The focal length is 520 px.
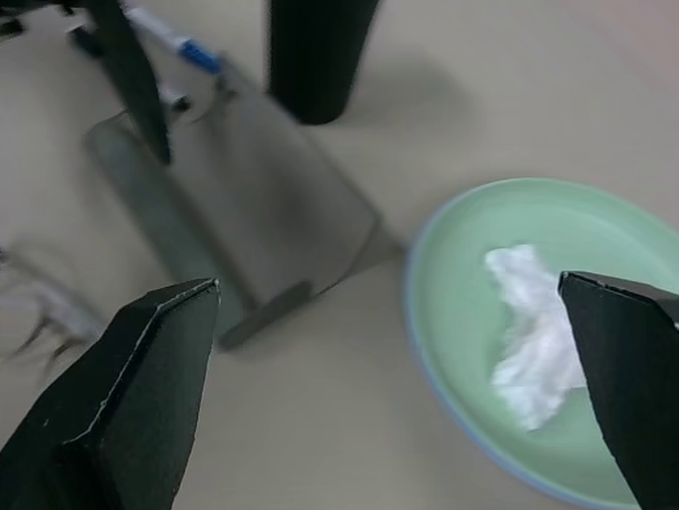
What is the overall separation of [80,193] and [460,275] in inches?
8.64

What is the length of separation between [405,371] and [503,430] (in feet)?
0.174

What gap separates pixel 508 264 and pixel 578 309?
0.207 metres

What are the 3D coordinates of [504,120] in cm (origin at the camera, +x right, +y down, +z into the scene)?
(12.1, -9.9, 37.7)

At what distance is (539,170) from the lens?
355 millimetres

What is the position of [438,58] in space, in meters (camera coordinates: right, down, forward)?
(0.078, -0.155, 0.402)

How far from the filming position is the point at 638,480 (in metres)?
0.078

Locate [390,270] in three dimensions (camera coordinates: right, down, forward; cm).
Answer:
(2.8, 0.8, 28.9)

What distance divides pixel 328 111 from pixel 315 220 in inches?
3.54

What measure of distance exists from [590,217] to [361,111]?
16.4 centimetres

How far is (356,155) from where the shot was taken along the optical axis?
33.3 centimetres

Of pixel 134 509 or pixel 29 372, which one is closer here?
pixel 134 509

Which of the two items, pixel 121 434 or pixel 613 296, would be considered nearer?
pixel 121 434

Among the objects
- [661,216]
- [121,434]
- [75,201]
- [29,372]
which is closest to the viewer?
[121,434]

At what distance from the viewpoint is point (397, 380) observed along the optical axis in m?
0.255

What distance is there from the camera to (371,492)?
22.6 centimetres

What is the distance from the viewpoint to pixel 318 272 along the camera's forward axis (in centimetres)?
26.7

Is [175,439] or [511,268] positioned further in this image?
[511,268]

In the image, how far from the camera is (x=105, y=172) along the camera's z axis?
284mm

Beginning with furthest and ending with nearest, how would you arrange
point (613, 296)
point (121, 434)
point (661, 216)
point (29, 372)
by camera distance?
point (661, 216), point (29, 372), point (613, 296), point (121, 434)

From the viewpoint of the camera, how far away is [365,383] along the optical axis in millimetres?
252

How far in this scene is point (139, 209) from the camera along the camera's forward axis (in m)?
0.273
